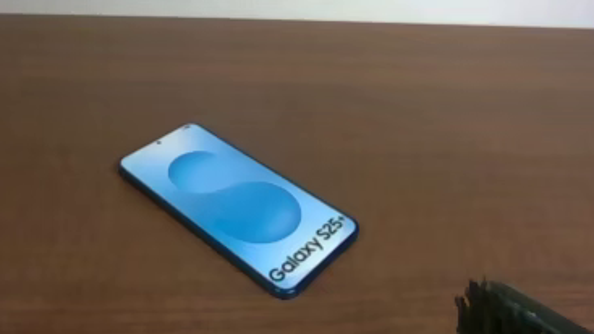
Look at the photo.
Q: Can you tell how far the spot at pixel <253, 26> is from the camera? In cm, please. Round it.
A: 58 cm
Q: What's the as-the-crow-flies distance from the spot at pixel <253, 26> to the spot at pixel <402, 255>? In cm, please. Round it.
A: 34 cm
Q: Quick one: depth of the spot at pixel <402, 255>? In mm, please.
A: 335 mm
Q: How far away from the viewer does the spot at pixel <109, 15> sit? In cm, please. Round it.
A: 57 cm
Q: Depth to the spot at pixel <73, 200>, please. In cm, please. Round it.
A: 34 cm
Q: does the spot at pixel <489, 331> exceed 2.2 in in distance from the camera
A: yep
